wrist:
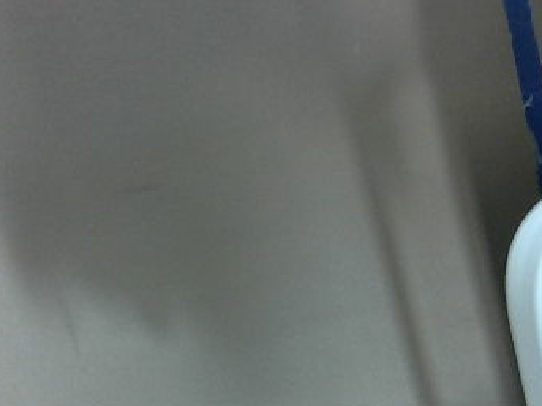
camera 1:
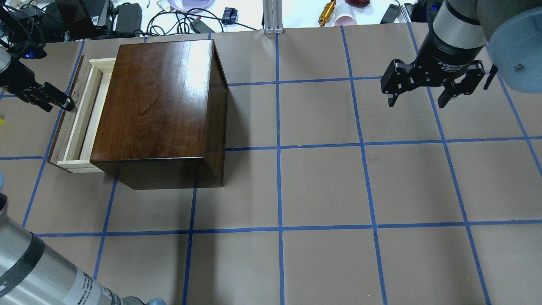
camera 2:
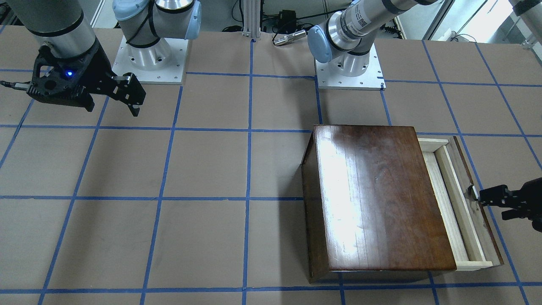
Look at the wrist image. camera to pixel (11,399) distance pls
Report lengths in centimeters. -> 24.9
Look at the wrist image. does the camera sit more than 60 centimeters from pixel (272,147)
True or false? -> False
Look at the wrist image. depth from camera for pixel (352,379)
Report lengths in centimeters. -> 26.7
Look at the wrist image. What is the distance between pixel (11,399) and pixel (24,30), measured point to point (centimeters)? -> 12.0
